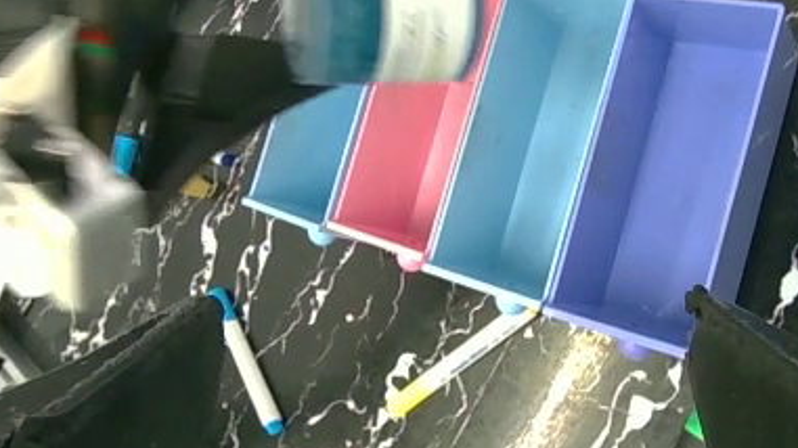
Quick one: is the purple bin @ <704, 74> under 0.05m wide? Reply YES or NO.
NO
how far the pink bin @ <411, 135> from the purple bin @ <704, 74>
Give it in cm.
18.3cm or so.
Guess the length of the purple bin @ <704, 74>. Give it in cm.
Looks like 17.0cm.
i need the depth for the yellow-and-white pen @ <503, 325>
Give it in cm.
I'd estimate 49.6cm.
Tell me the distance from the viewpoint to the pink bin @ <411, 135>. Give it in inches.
The depth is 20.6in.
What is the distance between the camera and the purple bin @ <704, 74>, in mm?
I'd say 451mm.
